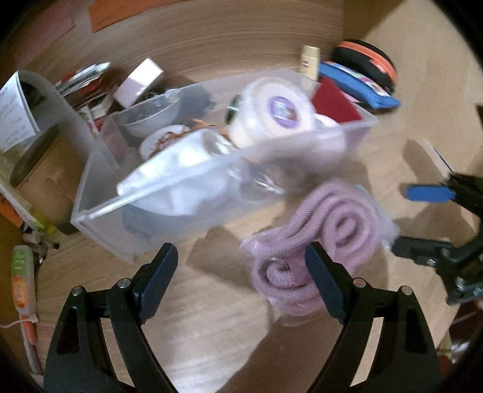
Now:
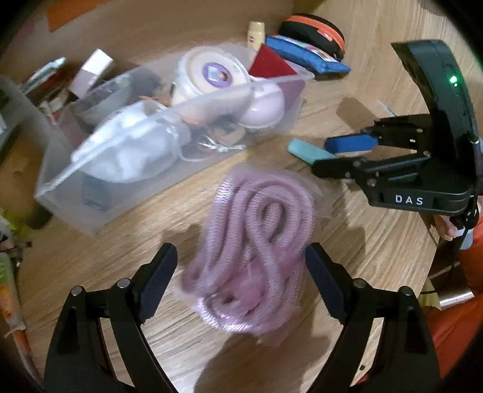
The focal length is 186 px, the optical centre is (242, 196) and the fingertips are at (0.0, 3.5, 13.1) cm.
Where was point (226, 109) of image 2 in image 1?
[293, 154]
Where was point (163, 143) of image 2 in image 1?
[222, 184]
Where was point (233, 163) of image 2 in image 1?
[288, 207]
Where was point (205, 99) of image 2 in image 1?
[276, 144]
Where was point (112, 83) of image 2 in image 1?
[162, 97]
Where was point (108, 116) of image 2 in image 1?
[157, 136]
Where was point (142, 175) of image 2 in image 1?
[195, 212]
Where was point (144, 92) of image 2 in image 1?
[195, 109]
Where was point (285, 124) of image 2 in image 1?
[343, 165]
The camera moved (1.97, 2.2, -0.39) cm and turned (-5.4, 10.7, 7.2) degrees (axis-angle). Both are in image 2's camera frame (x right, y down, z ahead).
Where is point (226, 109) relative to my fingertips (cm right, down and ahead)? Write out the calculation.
Same point in image 1: (293, 154)
Lens distortion: too large to triangulate
Depth ≈ 13.1 cm
Right of the camera ≈ -1.2 cm
Down from the camera ≈ -6.7 cm
Offset = (right, down, depth) - fingertips = (-1.2, -6.7, 13.1) - (0.0, 3.5, 13.1) = (-1.2, -10.2, 0.0) cm
Between the fingers? no
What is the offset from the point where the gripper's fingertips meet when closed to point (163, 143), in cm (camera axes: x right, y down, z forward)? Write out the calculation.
Same point in image 1: (222, 184)
Lens distortion: too large to triangulate
Depth ≈ 12.0 cm
Right of the camera ≈ -5.6 cm
Down from the camera ≈ -3.8 cm
Offset = (right, down, depth) - fingertips = (-5.6, -3.8, 12.0) - (0.0, 3.5, 13.1) = (-5.6, -7.3, -1.1) cm
Between the fingers? no
